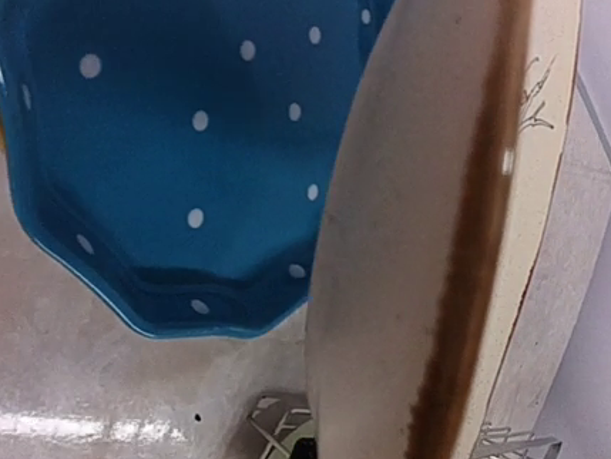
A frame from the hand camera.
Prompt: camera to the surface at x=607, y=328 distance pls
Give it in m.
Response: I'd estimate 0.815m.

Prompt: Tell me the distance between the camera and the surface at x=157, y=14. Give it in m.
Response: Estimated at 0.141m.

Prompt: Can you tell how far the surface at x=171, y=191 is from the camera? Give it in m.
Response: Approximately 0.161m.

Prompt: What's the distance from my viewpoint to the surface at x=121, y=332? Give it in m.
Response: Depth: 0.219m.

